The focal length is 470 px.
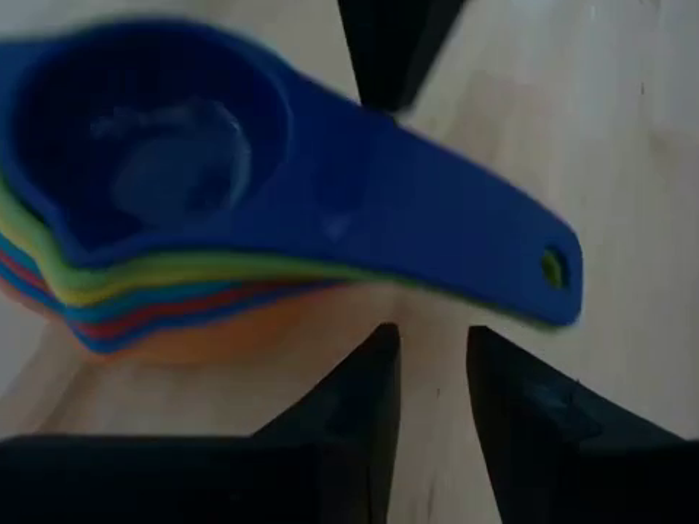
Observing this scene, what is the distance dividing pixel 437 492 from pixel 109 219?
0.388 ft

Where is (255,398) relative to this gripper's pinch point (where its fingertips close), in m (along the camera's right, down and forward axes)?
(-0.049, 0.021, 0.039)

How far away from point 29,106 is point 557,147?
19.3 cm

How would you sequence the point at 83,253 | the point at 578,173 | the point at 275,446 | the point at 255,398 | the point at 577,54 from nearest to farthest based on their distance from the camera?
the point at 275,446, the point at 83,253, the point at 255,398, the point at 578,173, the point at 577,54

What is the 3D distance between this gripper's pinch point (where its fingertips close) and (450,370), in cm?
5.6

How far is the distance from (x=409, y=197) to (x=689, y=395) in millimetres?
153

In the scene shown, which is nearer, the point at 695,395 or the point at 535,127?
the point at 695,395

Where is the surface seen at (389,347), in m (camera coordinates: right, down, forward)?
(0.008, 0.016, 0.089)

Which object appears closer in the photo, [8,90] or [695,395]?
[8,90]

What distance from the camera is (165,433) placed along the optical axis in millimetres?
139

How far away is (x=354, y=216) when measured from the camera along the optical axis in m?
0.09

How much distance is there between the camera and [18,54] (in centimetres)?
9.7

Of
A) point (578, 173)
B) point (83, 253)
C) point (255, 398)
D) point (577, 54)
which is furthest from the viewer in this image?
point (577, 54)

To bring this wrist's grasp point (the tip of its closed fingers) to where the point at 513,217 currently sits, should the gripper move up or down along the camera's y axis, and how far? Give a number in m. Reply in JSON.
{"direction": "up", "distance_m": 0.031}

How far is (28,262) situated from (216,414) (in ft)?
0.24

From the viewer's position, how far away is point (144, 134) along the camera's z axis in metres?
0.11

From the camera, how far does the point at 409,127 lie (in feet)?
0.65

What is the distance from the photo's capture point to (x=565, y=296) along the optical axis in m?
0.11

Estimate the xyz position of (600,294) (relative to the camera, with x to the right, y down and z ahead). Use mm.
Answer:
(101, 13, 180)

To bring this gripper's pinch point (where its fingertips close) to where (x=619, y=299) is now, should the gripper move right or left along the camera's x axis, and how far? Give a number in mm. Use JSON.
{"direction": "right", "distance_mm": 89}

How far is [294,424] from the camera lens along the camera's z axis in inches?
2.40

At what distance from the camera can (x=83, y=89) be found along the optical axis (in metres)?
0.10

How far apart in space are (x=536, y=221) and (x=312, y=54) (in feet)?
0.45

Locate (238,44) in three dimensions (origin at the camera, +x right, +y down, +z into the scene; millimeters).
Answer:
(-23, -46, 102)

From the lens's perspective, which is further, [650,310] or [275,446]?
[650,310]

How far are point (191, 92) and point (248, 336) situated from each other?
7.5cm

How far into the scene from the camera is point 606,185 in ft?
0.67
